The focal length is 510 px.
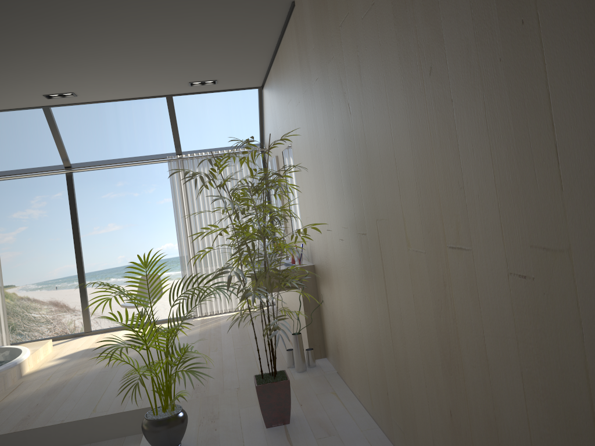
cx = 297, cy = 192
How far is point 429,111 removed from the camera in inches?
68.8

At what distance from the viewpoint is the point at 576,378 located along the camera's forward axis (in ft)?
3.82

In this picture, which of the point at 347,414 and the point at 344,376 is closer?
the point at 347,414

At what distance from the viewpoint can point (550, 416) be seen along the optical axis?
1280 millimetres

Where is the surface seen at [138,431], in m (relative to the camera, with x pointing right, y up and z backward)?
(-1.12, -1.68, -3.61)

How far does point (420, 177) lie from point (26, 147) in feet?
52.3

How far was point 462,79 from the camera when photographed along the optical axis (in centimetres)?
150

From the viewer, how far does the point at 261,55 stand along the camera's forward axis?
495cm

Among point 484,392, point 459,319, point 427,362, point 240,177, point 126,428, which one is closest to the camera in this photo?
point 484,392

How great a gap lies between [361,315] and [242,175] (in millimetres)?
3974

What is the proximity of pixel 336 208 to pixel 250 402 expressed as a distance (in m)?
1.46

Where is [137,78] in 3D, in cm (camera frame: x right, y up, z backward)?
(-161, 115, -517)

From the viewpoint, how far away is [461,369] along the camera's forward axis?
175 cm

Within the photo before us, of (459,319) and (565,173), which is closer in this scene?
(565,173)

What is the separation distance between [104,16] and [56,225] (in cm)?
1354

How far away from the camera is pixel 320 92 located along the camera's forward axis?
3.28 m

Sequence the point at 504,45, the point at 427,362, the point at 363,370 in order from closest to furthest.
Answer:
the point at 504,45 → the point at 427,362 → the point at 363,370

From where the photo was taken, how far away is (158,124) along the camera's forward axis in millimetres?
16699

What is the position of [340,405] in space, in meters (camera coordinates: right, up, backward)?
(0.27, -1.34, -3.24)

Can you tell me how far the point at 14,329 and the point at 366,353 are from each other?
14748 mm

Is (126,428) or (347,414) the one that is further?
(126,428)

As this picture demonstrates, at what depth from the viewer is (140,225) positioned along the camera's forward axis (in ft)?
53.9

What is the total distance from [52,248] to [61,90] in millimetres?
11604
